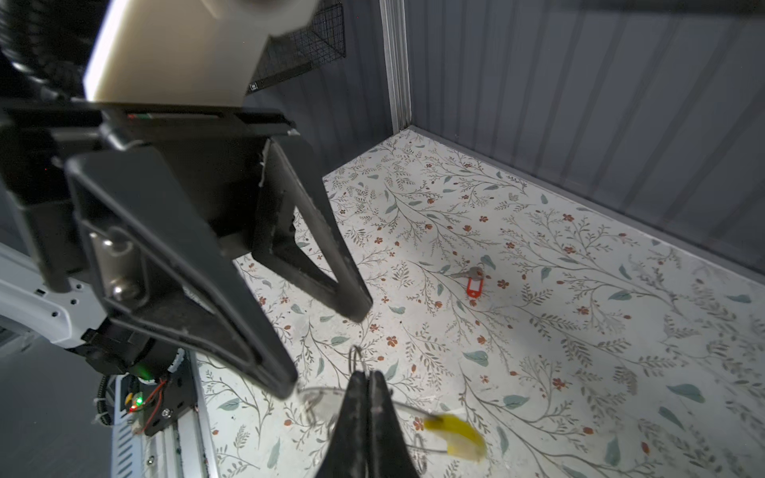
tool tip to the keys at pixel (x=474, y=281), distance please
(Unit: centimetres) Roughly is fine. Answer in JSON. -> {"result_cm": 40}
